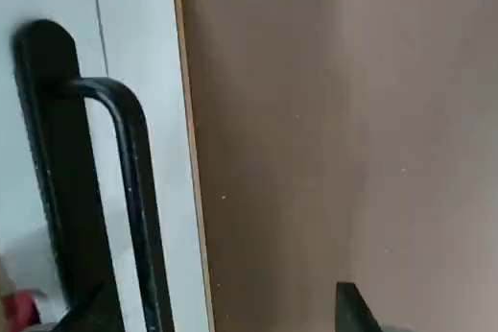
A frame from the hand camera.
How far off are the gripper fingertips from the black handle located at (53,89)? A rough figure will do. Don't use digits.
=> Ten centimetres
